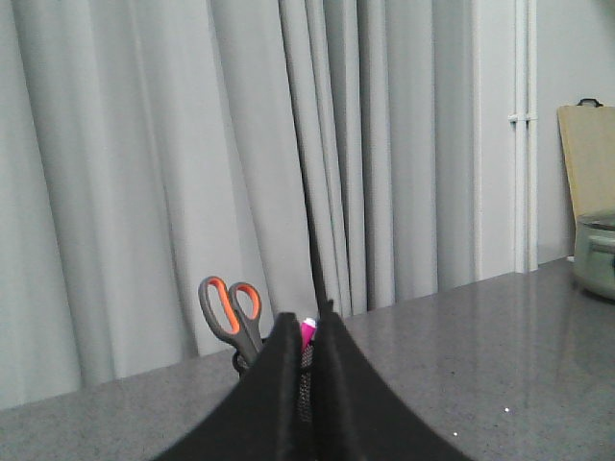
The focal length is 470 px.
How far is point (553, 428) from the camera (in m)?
0.483
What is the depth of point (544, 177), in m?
1.088
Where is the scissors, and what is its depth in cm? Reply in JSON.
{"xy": [244, 335], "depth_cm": 46.1}
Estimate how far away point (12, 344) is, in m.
0.570
